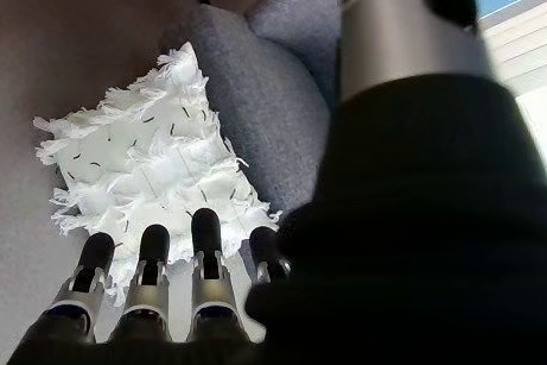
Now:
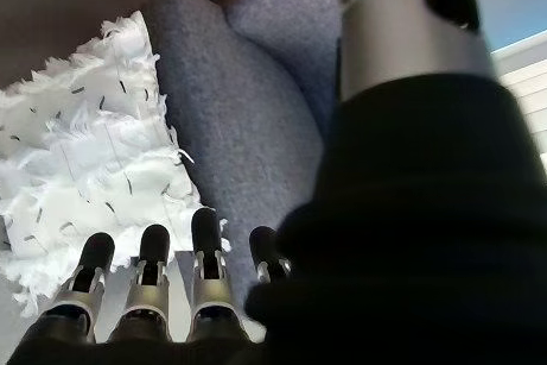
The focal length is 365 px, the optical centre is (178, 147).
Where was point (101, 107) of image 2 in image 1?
[172, 133]
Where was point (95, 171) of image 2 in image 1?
[174, 187]
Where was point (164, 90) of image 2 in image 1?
[213, 105]
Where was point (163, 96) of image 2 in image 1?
[215, 113]
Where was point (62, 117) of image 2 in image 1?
[138, 144]
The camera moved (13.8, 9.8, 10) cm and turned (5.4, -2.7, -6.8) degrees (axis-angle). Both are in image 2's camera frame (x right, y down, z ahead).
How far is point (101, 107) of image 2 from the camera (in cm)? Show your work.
Match in image 1: (172, 133)
Lens distortion: small
With the camera's turn undone = (172, 133) rotated by (-5.4, 2.7, 6.8) degrees = (189, 168)
Parallax in x = 189 - 101 = 88 px
Pixels from centre = 189 - 178 = 11 px
Depth = (focal length * move right - pixels from centre * move ahead) / parallax = (365 * 13.8 - 11 * 10) / 88 = (5037 - 110) / 88 = 4927 / 88 = 56.0 cm
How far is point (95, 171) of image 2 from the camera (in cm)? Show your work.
Match in image 1: (174, 187)
Lens distortion: small
With the camera's turn undone = (174, 187) rotated by (-5.4, 2.7, 6.8) degrees = (184, 222)
Parallax in x = 184 - 95 = 89 px
Pixels from centre = 184 - 178 = 6 px
Depth = (focal length * move right - pixels from centre * move ahead) / parallax = (365 * 13.8 - 6 * 10) / 89 = (5037 - 60) / 89 = 4977 / 89 = 55.9 cm
